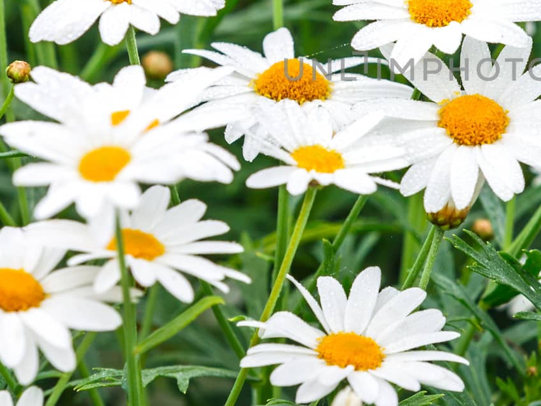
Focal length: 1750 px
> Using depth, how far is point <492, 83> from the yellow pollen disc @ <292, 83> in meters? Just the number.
0.040
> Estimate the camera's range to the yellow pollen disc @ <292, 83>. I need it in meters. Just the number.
0.353
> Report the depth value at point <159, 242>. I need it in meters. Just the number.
0.313
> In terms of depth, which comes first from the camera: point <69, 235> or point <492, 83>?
point <69, 235>
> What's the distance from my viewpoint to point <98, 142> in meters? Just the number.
0.300
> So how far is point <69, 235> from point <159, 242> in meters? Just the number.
0.018
